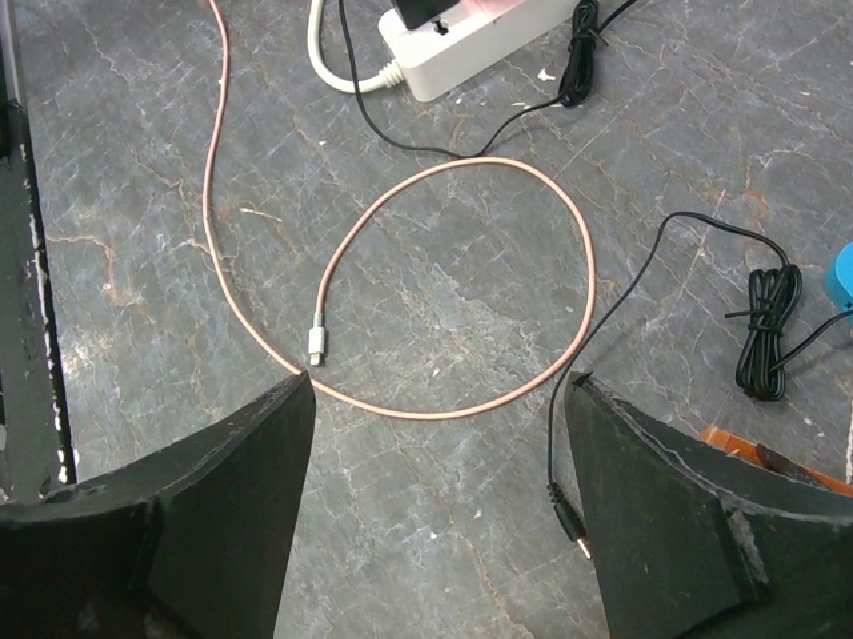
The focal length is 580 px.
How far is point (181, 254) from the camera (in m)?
0.365
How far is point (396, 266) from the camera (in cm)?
32.2
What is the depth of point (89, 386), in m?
0.355
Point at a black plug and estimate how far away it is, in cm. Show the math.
Location: (567, 515)
Edge pixels: (551, 482), (589, 558)
Size in pixels = √((589 - 551)² + (558 - 482)²) = 85 px
True size ≈ 3.6 cm
Depth = focal length × true size / size in pixels = 580 × 3.6 / 85 = 24.6 cm
